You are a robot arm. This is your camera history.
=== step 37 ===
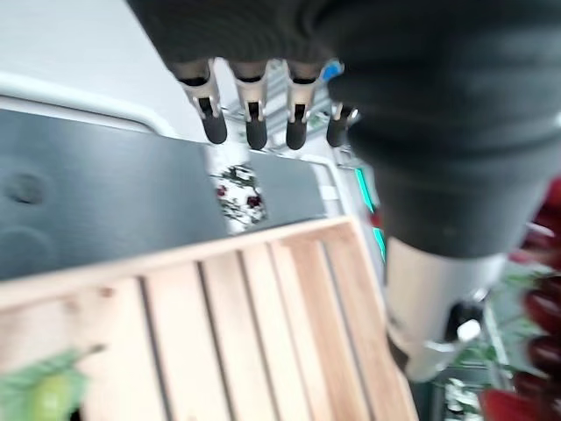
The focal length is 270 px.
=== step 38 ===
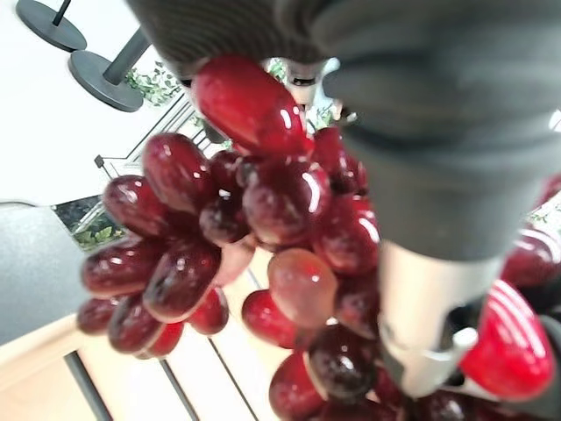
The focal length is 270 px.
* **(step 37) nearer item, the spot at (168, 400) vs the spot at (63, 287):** The spot at (63, 287)
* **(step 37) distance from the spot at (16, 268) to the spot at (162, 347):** 5.5 inches
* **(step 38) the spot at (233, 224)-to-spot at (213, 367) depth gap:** 10.3 inches
